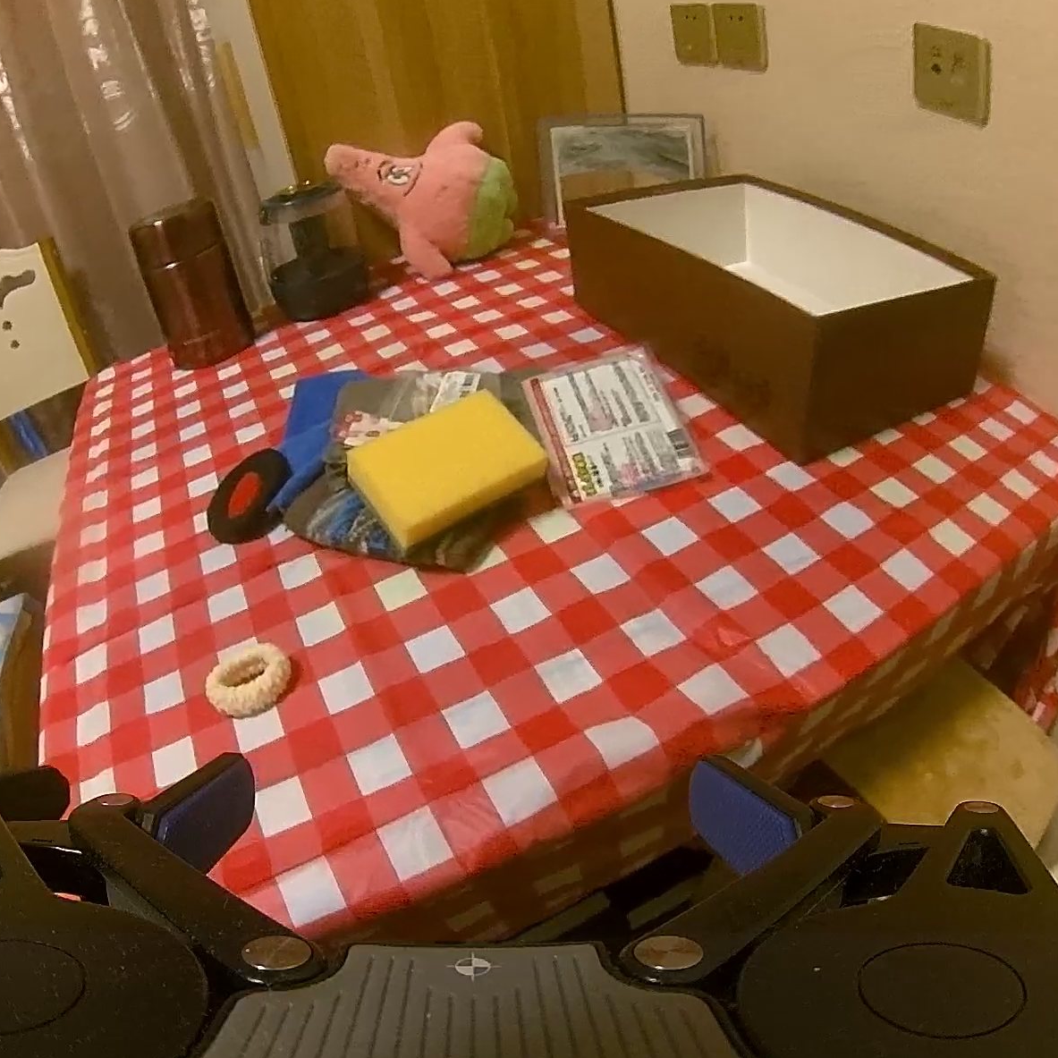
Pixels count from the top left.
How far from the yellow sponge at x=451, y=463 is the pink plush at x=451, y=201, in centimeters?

Roughly 49.3 centimeters

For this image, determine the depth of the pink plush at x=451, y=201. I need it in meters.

Roughly 0.698 meters

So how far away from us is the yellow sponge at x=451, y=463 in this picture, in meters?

Roughly 0.403 meters

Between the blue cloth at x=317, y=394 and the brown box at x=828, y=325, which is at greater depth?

The blue cloth

